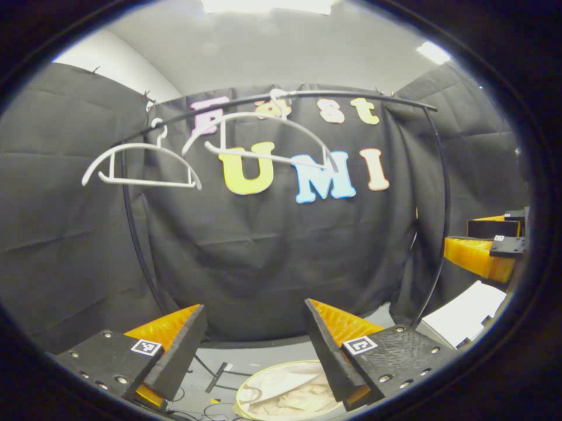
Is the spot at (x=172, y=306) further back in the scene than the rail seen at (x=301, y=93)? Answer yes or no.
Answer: yes
